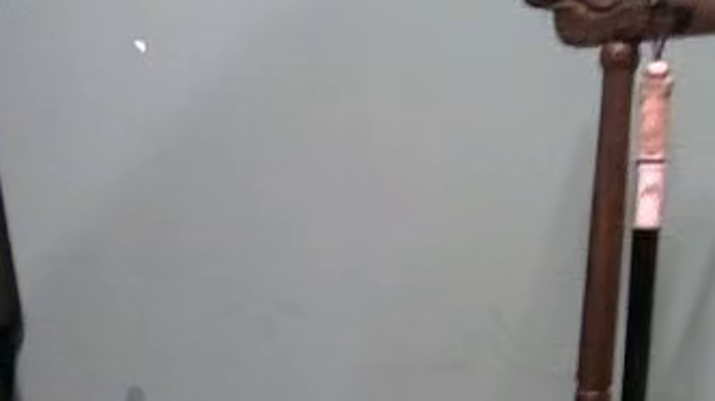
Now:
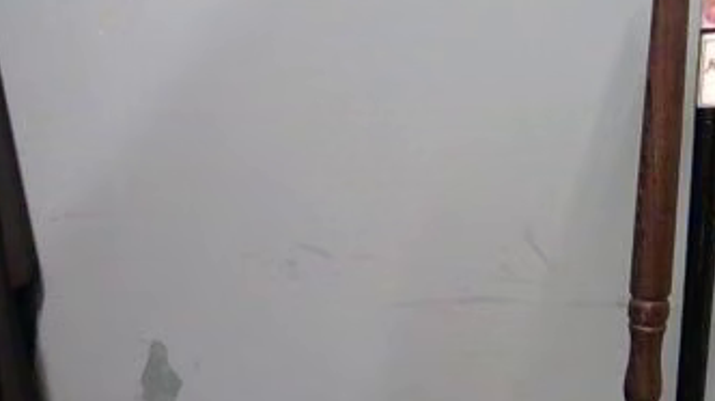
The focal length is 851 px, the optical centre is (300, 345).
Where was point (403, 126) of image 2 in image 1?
[376, 200]
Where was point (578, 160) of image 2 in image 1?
[537, 243]
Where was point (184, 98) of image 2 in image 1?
[168, 157]
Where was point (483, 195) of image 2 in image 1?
[449, 269]
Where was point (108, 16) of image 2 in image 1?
[98, 74]
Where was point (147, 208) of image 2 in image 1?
[129, 259]
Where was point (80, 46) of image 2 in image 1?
[69, 100]
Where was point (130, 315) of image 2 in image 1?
[108, 361]
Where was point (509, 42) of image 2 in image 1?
[476, 130]
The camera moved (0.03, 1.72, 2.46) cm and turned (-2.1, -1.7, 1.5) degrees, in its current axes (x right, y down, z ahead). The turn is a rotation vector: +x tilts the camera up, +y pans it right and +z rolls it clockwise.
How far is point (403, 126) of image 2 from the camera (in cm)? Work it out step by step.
Match in image 1: (376, 200)
Lens distortion: small
Corrected for the turn = (376, 200) rotated by (2.1, 1.7, -1.5) degrees = (398, 165)
Shift in y = 165 - 126 = 39 px
Pixels from centre = 165 - 345 = -180 px
Depth = (focal length · move down - pixels from centre · move ahead) / shift = (851 · 1.72 - (-180) · 2.46) / 39 = (1463.72 - (-442.8)) / 39 = 1906.52 / 39 = 48.9 cm
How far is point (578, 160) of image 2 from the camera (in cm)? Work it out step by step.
Match in image 1: (537, 243)
Lens distortion: small
Corrected for the turn = (537, 243) rotated by (2.1, 1.7, -1.5) degrees = (563, 204)
Shift in y = 204 - 160 = 44 px
Pixels from centre = 204 - 345 = -141 px
Depth = (focal length · move down - pixels from centre · move ahead) / shift = (851 · 1.72 - (-141) · 2.46) / 44 = (1463.72 - (-346.86)) / 44 = 1810.58 / 44 = 41.1 cm
